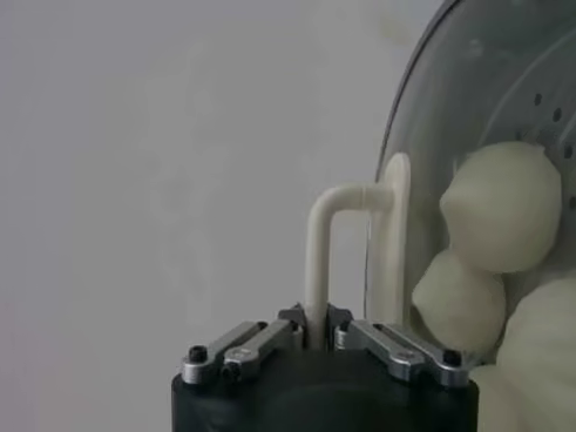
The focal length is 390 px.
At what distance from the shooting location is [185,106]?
533 millimetres

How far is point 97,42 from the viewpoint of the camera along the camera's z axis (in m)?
0.53

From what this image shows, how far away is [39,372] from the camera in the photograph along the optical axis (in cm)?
50.1

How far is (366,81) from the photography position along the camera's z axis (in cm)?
54.1

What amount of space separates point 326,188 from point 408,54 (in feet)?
0.75

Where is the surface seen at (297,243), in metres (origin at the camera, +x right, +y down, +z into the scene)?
(0.013, 0.038, 0.530)

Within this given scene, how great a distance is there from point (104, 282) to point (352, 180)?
1.179 feet

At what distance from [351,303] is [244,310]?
0.486 feet

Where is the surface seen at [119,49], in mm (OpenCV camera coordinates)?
(-230, -226, 532)

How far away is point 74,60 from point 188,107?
166 millimetres

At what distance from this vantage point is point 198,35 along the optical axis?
0.54 meters

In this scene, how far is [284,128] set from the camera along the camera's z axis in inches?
21.01

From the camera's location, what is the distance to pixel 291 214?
531 mm

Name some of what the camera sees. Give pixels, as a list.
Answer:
- lid handle (323, 254)

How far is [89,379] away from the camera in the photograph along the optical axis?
503 mm
